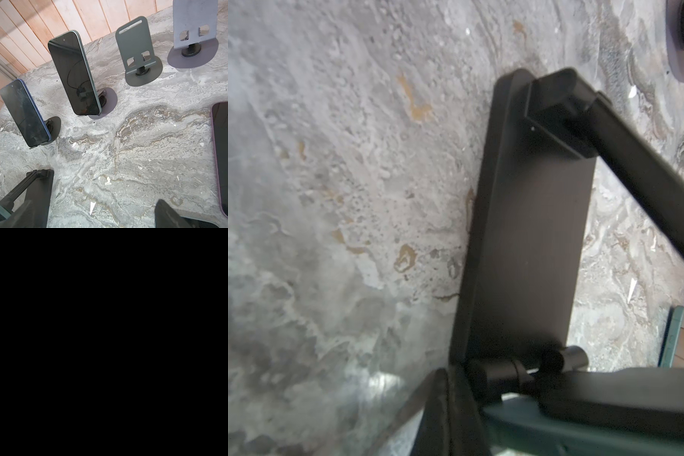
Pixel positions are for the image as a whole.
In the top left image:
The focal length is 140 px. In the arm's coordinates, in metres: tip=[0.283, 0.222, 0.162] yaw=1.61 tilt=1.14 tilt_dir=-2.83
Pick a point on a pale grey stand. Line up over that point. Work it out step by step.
Pale grey stand: pixel (191, 26)
Where the gripper would land: (149, 221)
Offset right in the picture ≈ 0.136 m
Offset up in the picture ≈ 0.254 m
Picture right, in the arm's axes = (cos(yaw), sin(yaw)) = (cos(1.61), sin(1.61)) = (-0.039, 0.999)
Picture up, in the arm's axes = (-sin(yaw), cos(yaw)) = (-0.999, -0.039)
Move = offset right × picture right + offset up × picture up = 0.136 × (-0.039, 0.999) + 0.254 × (-0.999, -0.039) = (-0.259, 0.126) m
New position = tip + move = (0.283, 0.222) + (-0.259, 0.126) = (0.024, 0.348) m
Distance to move = √((-0.259)² + 0.126²) = 0.288 m
Lined up already (within 0.02 m)? 0.288 ≥ 0.02, so no
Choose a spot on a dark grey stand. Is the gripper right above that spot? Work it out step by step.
Dark grey stand: pixel (138, 51)
Where the gripper would land: (149, 221)
Offset right in the picture ≈ 0.047 m (measured in the arm's xy plane; from this camera angle, the point appears left of the landing spot)
Offset up in the picture ≈ 0.255 m
Picture right, in the arm's axes = (cos(yaw), sin(yaw)) = (cos(1.61), sin(1.61)) = (-0.039, 0.999)
Picture up, in the arm's axes = (-sin(yaw), cos(yaw)) = (-0.999, -0.039)
Move = offset right × picture right + offset up × picture up = 0.047 × (-0.039, 0.999) + 0.255 × (-0.999, -0.039) = (-0.257, 0.037) m
New position = tip + move = (0.283, 0.222) + (-0.257, 0.037) = (0.026, 0.259) m
Distance to move = √((-0.257)² + 0.037²) = 0.260 m
Lined up (within 0.02 m)? 0.260 ≥ 0.02, so no
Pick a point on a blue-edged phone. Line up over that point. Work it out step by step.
Blue-edged phone: pixel (25, 113)
Where the gripper would land: (149, 221)
Offset right in the picture ≈ -0.221 m
Offset up in the picture ≈ 0.201 m
Picture right, in the arm's axes = (cos(yaw), sin(yaw)) = (cos(1.61), sin(1.61)) = (-0.039, 0.999)
Picture up, in the arm's axes = (-sin(yaw), cos(yaw)) = (-0.999, -0.039)
Move = offset right × picture right + offset up × picture up = -0.221 × (-0.039, 0.999) + 0.201 × (-0.999, -0.039) = (-0.192, -0.229) m
New position = tip + move = (0.283, 0.222) + (-0.192, -0.229) = (0.091, -0.007) m
Distance to move = √((-0.192)² + (-0.229)²) = 0.299 m
Lined up already (within 0.02 m)? 0.299 ≥ 0.02, so no
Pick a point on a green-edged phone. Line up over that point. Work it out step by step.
Green-edged phone: pixel (73, 73)
Where the gripper would land: (149, 221)
Offset right in the picture ≈ -0.070 m
Offset up in the picture ≈ 0.218 m
Picture right, in the arm's axes = (cos(yaw), sin(yaw)) = (cos(1.61), sin(1.61)) = (-0.039, 0.999)
Picture up, in the arm's axes = (-sin(yaw), cos(yaw)) = (-0.999, -0.039)
Move = offset right × picture right + offset up × picture up = -0.070 × (-0.039, 0.999) + 0.218 × (-0.999, -0.039) = (-0.215, -0.078) m
New position = tip + move = (0.283, 0.222) + (-0.215, -0.078) = (0.068, 0.144) m
Distance to move = √((-0.215)² + (-0.078)²) = 0.229 m
Lined up already (within 0.02 m)? 0.229 ≥ 0.02, so no
